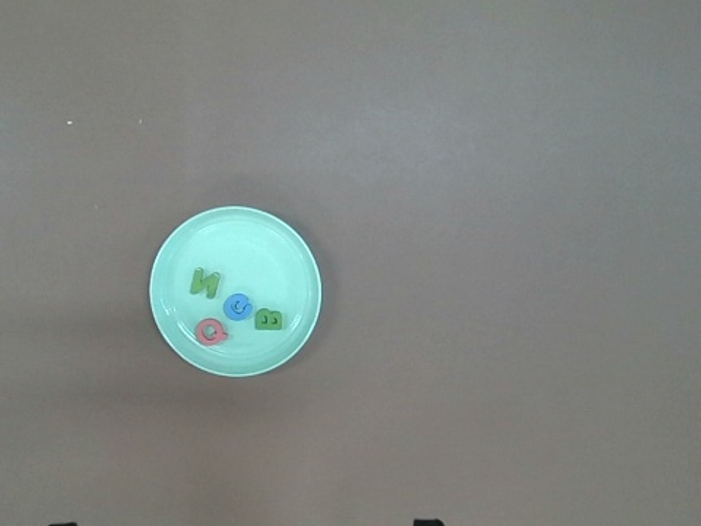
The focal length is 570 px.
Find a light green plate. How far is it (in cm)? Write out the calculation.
Location: (237, 287)
Opposite edges: (174, 231), (295, 352)
Span in pixels = sqrt((295 - 174)**2 + (352 - 231)**2) = 171 px
Real span ~ 19.8 cm
Depth = focal length * real span / span in pixels = 570 * 19.8 / 171 = 66.0 cm
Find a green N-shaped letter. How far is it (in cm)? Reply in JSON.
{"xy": [200, 282], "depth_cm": 67.3}
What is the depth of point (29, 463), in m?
0.729
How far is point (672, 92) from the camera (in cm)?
62.5
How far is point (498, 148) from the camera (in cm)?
64.1
